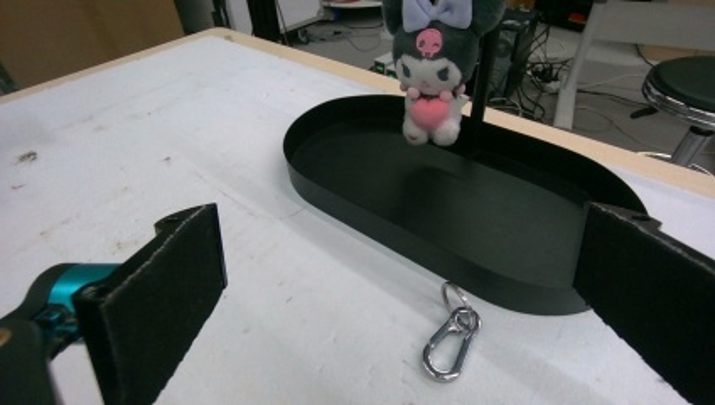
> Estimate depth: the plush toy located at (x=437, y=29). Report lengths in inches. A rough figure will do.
10
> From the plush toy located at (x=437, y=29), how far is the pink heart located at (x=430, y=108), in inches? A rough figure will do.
2
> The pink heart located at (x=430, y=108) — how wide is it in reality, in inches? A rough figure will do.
1
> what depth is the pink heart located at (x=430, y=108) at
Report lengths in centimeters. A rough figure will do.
29
